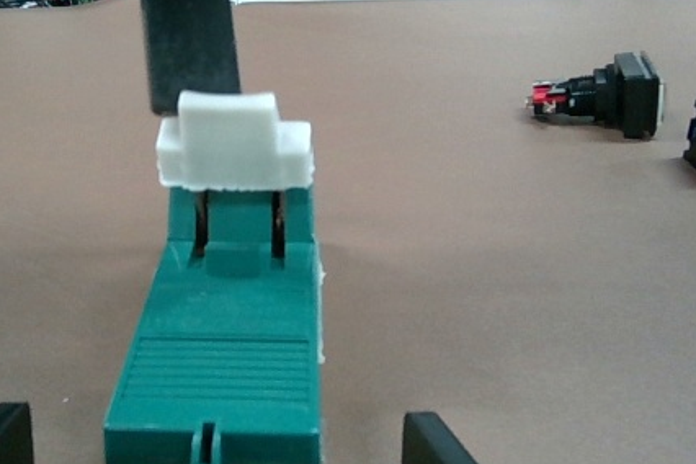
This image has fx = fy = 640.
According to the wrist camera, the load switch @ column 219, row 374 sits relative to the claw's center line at 3 centimetres up.
